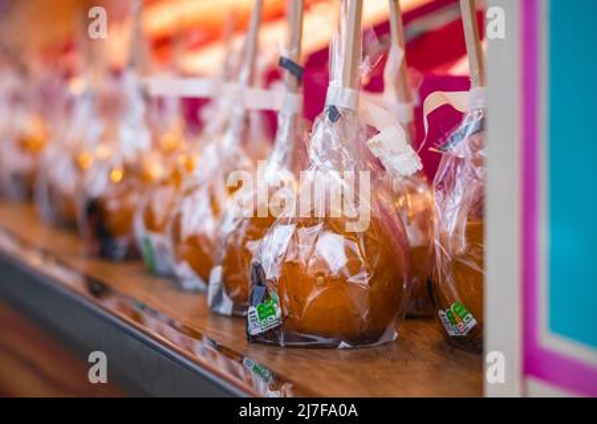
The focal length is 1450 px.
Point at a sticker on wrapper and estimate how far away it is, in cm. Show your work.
Location: (264, 316)
Edges: (250, 334), (277, 298)
Span in the image = sqrt((277 - 250)**2 + (334 - 298)**2) = 45 px
Real span ~ 2.7 cm
Depth = focal length * real span / span in the image = 1450 * 2.7 / 45 = 87.0 cm
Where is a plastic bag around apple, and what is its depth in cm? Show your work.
Location: (462, 233)
Edges: (457, 345), (470, 111)
Span in the image = sqrt((470 - 457)**2 + (345 - 111)**2) = 234 px
Real span ~ 13.6 cm
Depth = focal length * real span / span in the image = 1450 * 13.6 / 234 = 84.3 cm
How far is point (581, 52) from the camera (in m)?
0.703
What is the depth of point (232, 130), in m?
1.047
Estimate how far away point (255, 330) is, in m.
0.868
